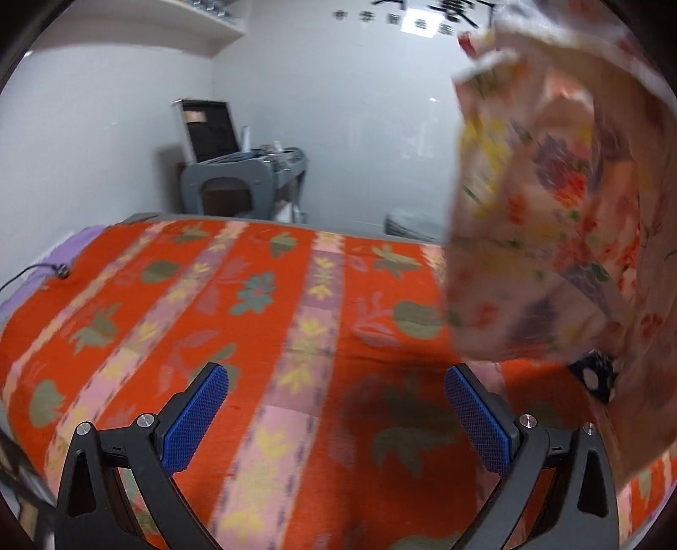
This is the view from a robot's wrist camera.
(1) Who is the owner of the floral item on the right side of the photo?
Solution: The photo does not show who owns the floral item, so I cannot tell.
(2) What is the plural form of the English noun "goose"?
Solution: The plural form of "goose" is "geese".
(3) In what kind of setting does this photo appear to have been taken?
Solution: The photo appears to have been taken indoors, in a room with pale walls.
(4) Need depth of the orange patterned bedspread @ column 271, row 339 from the camera. Give it in centimetres. Answer in JSON.
Solution: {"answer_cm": 31.6}
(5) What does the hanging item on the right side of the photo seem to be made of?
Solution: It seems to be made of a soft, thin fabric.
